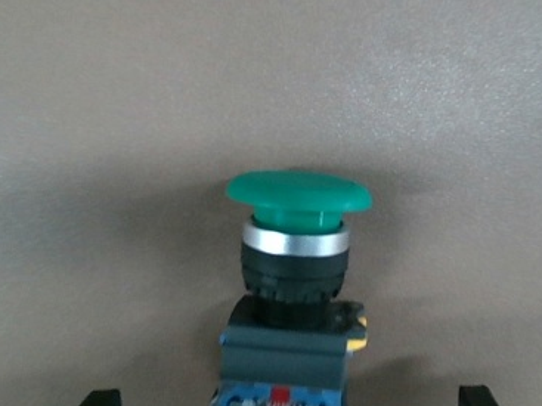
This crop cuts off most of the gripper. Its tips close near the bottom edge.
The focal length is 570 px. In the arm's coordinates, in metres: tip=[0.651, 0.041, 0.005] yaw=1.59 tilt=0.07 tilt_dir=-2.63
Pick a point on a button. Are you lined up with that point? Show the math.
Button: pixel (293, 306)
Spot straight below the gripper: (290, 397)
Gap right in the picture ≈ 0.003 m
Gap up in the picture ≈ 0.029 m
Picture right, in the arm's axes = (cos(yaw), sin(yaw)) = (cos(1.59), sin(1.59)) = (-0.019, 1.000)
Picture up, in the arm's axes = (-sin(yaw), cos(yaw)) = (-1.000, -0.019)
Move = gap right · picture right + gap up · picture up = 0.003 · (-0.019, 1.000) + 0.029 · (-1.000, -0.019) = (-0.029, 0.002) m
Goal = tip + move = (0.651, 0.041) + (-0.029, 0.002) = (0.622, 0.043) m
Length of the move = √((-0.029)² + 0.002²) = 0.029 m
Lined up (within 0.02 m)? 0.029 ≥ 0.02, so no
